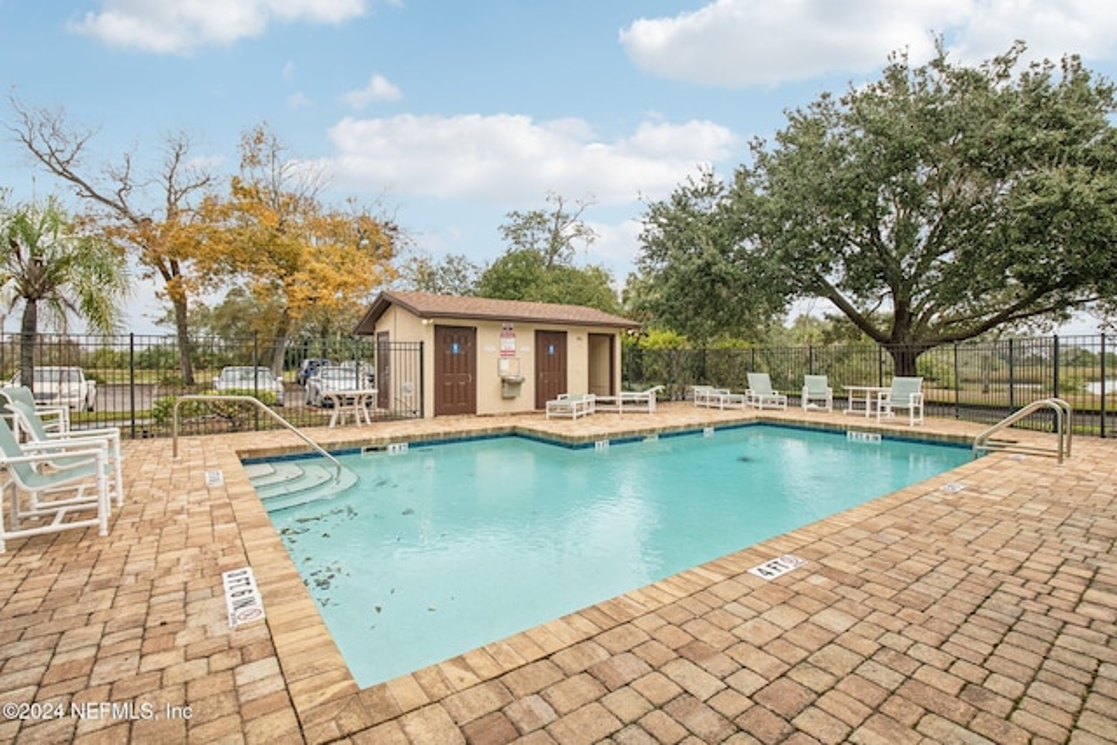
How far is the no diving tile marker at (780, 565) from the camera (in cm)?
344.7
